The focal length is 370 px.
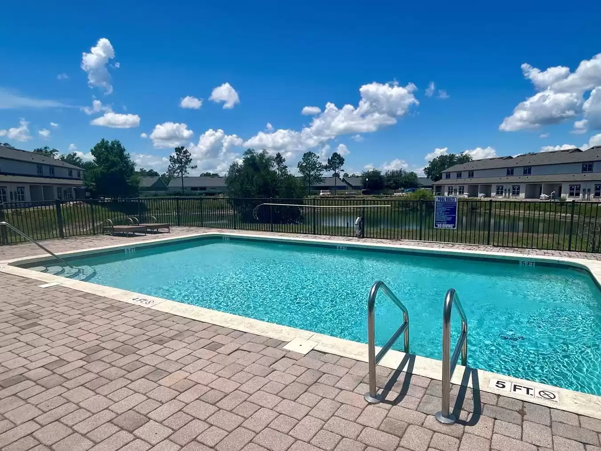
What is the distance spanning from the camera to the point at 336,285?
24.5 feet

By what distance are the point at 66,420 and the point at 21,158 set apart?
155 ft

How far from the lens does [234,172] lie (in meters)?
22.0

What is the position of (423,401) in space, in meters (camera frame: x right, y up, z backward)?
(0.92, -1.32, -2.66)

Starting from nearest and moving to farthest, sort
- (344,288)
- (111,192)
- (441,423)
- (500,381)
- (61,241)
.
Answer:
(441,423), (500,381), (344,288), (61,241), (111,192)

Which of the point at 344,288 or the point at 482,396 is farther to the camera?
the point at 344,288

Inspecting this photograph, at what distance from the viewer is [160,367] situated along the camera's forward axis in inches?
130

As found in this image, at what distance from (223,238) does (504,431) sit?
11.7 meters

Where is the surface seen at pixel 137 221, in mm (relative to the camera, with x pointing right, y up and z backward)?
(-6407, 138, -14677)

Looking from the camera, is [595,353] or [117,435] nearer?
[117,435]

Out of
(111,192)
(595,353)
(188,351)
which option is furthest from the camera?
(111,192)

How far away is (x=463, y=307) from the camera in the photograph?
6.26 metres

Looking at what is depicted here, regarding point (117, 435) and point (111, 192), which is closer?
point (117, 435)

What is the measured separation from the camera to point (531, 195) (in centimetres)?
4860

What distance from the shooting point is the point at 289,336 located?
3.94 meters

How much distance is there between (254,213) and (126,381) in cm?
1153

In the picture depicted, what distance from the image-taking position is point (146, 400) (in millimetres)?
2791

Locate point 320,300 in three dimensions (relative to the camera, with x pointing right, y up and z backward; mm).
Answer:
(375, -1376, -6619)

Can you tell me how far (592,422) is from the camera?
236 cm

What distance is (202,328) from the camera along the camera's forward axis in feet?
13.9

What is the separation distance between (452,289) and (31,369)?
368cm

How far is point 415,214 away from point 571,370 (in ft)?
35.4

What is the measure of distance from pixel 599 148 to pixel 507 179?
36.9ft
